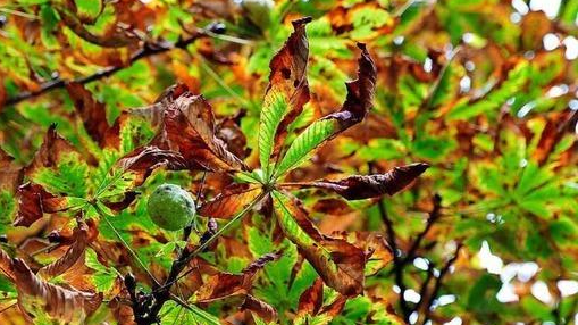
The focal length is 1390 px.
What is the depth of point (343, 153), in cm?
191.8
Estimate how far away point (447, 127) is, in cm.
195.2
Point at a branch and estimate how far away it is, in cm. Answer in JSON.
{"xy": [59, 81], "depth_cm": 189.4}
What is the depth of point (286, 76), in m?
1.19
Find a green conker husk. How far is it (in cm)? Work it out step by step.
Position in the image: (170, 207)
Edges: (149, 197), (193, 217)
Apparent size = √((193 − 149)² + (217 − 197)²) = 48 px
Physical size ≈ 4.1 cm
Distance from the camera = focal length × physical size / apparent size = 1390 × 4.1 / 48 = 118.7 cm
